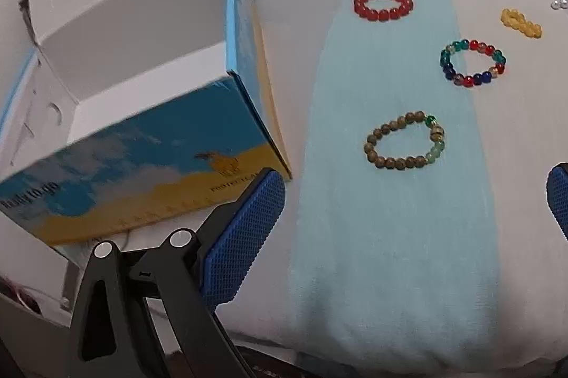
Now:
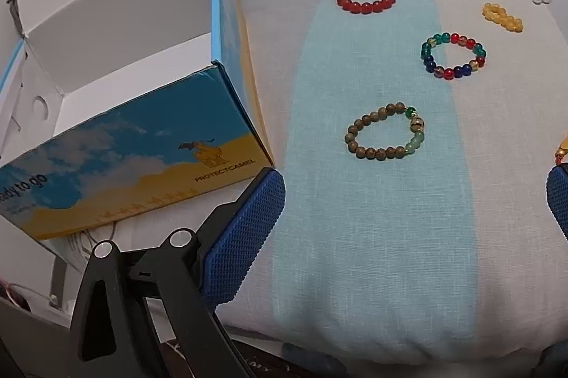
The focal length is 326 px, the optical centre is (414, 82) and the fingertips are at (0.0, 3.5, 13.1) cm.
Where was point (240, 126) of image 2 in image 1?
[257, 136]
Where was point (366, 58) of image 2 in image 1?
[385, 66]
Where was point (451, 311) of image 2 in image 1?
[471, 322]
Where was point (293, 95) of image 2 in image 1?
[311, 105]
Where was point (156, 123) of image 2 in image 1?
[171, 133]
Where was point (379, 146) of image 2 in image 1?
[398, 155]
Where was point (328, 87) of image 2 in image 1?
[346, 96]
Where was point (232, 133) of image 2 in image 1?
[248, 142]
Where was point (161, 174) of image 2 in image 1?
[177, 183]
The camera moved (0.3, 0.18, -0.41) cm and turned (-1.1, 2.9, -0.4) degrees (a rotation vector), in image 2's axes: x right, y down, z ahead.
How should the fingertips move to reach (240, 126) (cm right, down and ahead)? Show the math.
Match in image 1: (257, 136)
Lens distortion: too large to triangulate
Depth ≈ 19.4 cm
Right of the camera ≈ -11.6 cm
Down from the camera ≈ 2.9 cm
From the fingertips = (right, down, depth) - fingertips = (-11.6, 2.9, 19.4) - (0.0, 3.5, 13.1) = (-11.6, -0.6, 6.3) cm
Would the fingertips close on that exact spot? no
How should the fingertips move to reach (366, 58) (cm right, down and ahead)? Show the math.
Match in image 1: (385, 66)
Lens distortion: small
Corrected for the turn = (385, 66) rotated by (1.1, -2.9, 0.4) degrees = (368, 59)
Parallax in x = 368 - 366 = 2 px, too small to triangulate
Depth ≈ 32.9 cm
Right of the camera = (x - centre x) * depth / focal length = (366 - 414) * 32.9 / 326 = -4.8 cm
Down from the camera = (y - centre y) * depth / focal length = (58 - 82) * 32.9 / 326 = -2.4 cm
From the fingertips = (right, down, depth) - fingertips = (-4.8, -2.4, 32.9) - (0.0, 3.5, 13.1) = (-4.8, -5.9, 19.8) cm
Would the fingertips close on that exact spot? no
